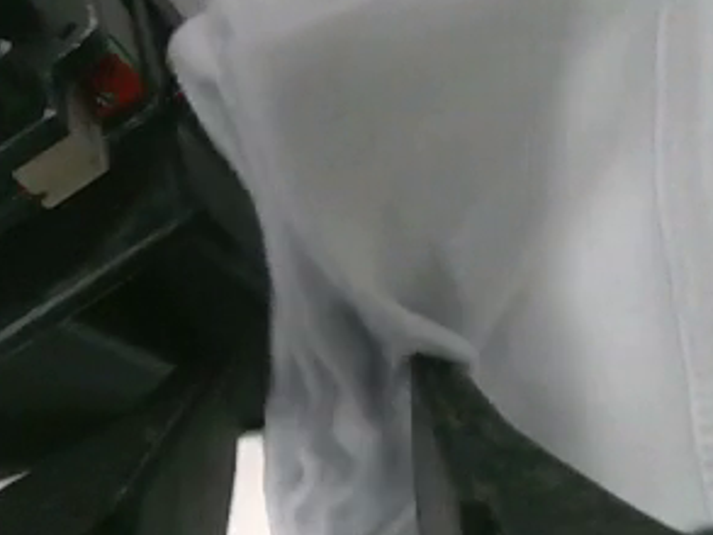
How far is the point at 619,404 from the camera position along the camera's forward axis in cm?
18.4

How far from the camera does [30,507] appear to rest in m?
0.086

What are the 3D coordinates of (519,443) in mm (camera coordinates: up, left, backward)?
(-19, -17, -101)

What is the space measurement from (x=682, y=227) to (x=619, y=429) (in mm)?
42

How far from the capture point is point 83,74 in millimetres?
122

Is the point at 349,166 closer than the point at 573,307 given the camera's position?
Yes

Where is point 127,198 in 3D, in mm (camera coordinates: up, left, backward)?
(9, 29, -121)

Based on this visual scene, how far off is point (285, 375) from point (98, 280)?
4.1cm

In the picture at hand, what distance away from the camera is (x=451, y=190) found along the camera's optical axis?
159 mm

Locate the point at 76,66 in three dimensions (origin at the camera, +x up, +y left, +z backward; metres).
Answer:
(0.025, 0.035, -0.121)

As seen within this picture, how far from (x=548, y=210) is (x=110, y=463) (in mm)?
98

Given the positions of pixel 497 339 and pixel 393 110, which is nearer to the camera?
pixel 393 110

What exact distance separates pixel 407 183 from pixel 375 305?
2.1 cm

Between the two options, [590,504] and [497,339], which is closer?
[590,504]

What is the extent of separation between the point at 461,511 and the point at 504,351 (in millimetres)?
92

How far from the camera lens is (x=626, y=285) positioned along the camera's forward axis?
0.177 m

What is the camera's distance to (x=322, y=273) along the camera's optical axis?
147mm

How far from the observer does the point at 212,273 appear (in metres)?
0.135

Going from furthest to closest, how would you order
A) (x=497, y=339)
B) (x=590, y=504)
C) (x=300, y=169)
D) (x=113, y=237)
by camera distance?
(x=497, y=339), (x=300, y=169), (x=113, y=237), (x=590, y=504)

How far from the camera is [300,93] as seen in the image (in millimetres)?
140

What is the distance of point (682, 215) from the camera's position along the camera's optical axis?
172mm

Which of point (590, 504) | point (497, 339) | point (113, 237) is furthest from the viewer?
point (497, 339)

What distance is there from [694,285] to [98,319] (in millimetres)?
108
